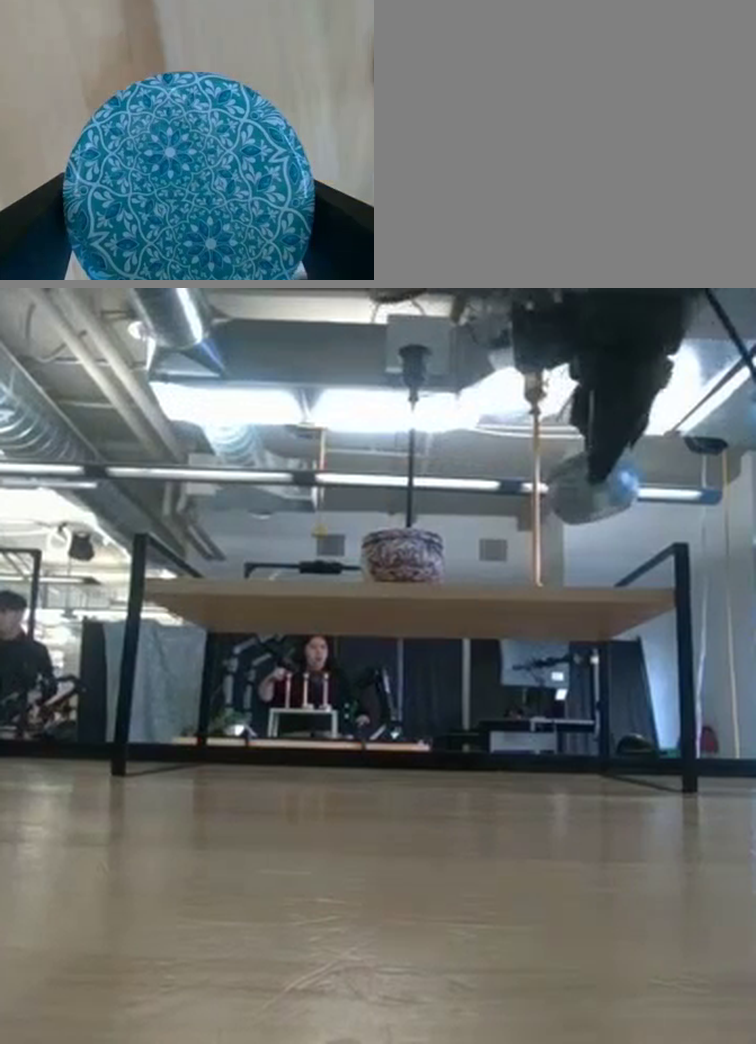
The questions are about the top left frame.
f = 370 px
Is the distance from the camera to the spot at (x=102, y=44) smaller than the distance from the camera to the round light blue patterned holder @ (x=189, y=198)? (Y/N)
N.
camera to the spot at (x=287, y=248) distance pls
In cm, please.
8.6 cm from the camera.
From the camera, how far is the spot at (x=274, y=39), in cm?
Roughly 17.4 cm.
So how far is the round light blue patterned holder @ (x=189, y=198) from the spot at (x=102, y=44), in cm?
Roughly 24.5 cm in a straight line.
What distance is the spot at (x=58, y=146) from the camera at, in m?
Maybe 0.305 m.
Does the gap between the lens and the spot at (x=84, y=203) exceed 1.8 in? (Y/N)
Y.
